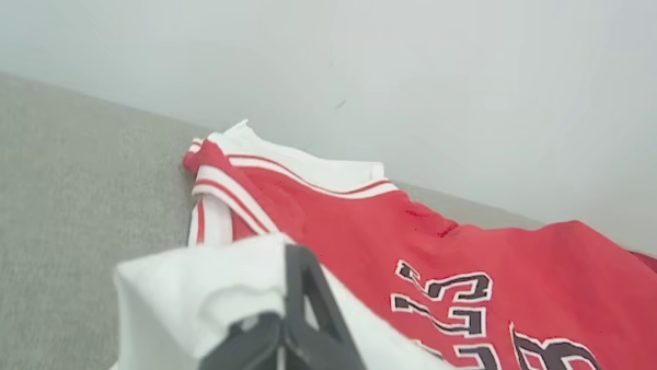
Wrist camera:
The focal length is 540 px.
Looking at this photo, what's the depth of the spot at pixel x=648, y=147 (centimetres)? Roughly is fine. 78 cm, roughly.
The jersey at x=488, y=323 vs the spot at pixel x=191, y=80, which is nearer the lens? The jersey at x=488, y=323 sits closer.
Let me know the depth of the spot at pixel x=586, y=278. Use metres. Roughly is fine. Somewhere near 0.39 m.
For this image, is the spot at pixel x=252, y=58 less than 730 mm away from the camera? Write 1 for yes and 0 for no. 1
